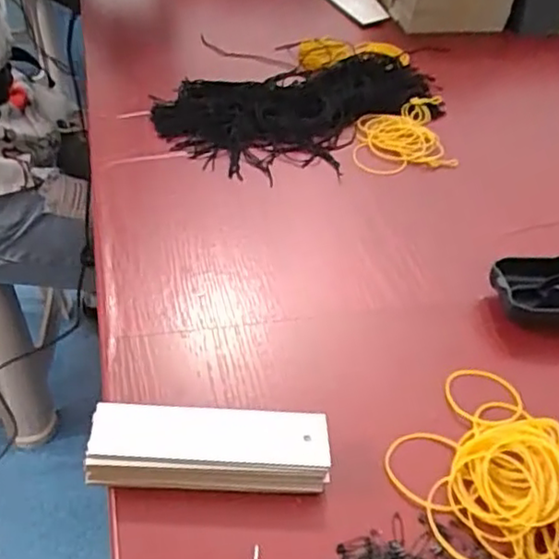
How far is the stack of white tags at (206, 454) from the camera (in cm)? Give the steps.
Edges: (87, 443), (330, 455)
Real span: about 13.4 cm
Apparent span = sqrt((330 - 87)^2 + (455 - 443)^2) = 243 px
Focal length: about 650 px
Depth = focal length * real span / apparent span = 650 * 13.4 / 243 = 35.8 cm
